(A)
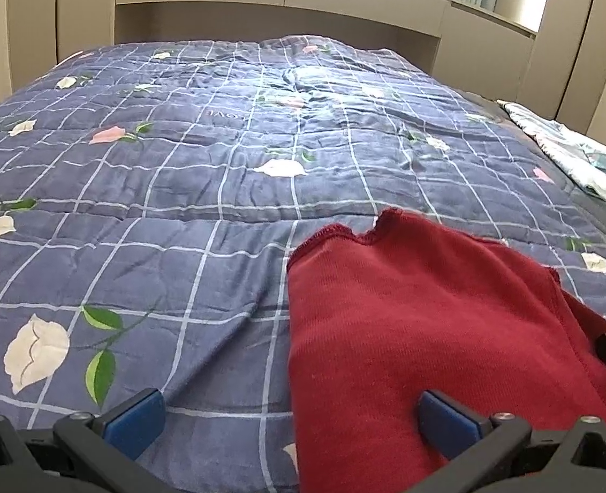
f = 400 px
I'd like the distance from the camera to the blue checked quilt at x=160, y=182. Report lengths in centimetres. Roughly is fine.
roughly 35cm
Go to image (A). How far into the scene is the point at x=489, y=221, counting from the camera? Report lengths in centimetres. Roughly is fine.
roughly 37cm
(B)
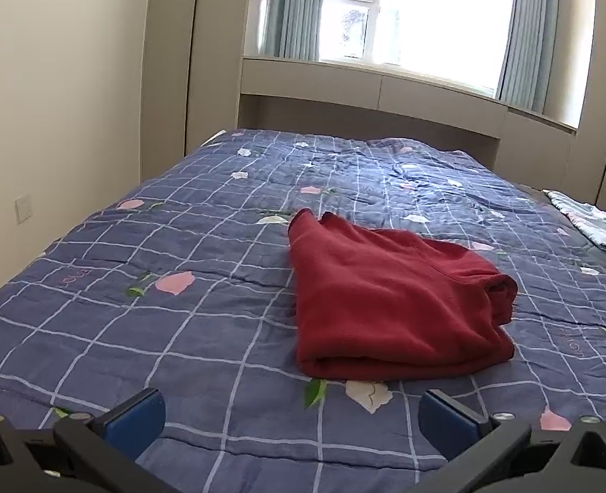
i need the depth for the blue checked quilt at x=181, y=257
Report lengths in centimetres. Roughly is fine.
roughly 47cm
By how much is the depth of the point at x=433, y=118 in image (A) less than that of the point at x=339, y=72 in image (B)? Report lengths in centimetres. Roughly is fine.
118cm
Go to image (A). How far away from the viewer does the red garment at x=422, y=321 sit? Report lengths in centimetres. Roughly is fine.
roughly 17cm
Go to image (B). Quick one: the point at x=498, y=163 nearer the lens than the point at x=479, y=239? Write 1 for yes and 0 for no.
0
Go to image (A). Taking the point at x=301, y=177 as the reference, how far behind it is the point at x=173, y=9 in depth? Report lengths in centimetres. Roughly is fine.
roughly 110cm
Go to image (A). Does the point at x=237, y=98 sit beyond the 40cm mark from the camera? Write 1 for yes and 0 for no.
1
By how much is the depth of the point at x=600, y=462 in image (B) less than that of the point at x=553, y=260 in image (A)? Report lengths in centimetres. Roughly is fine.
27cm
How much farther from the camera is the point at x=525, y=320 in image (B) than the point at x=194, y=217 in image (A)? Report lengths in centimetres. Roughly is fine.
10cm
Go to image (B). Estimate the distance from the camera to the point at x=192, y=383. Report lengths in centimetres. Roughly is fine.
roughly 28cm
